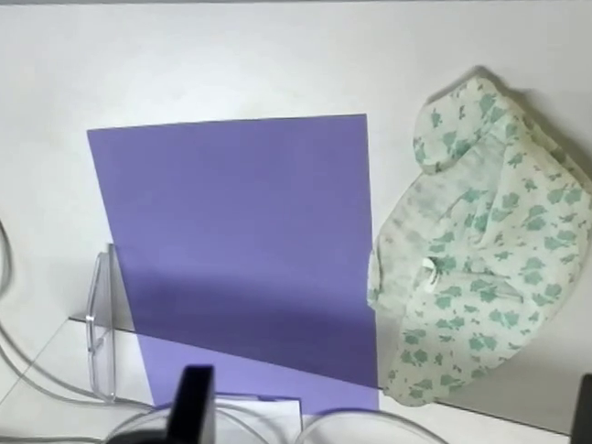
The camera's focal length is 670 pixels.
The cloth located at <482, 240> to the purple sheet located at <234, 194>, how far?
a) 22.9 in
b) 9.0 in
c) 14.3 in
b)
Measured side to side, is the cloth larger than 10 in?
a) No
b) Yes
a)
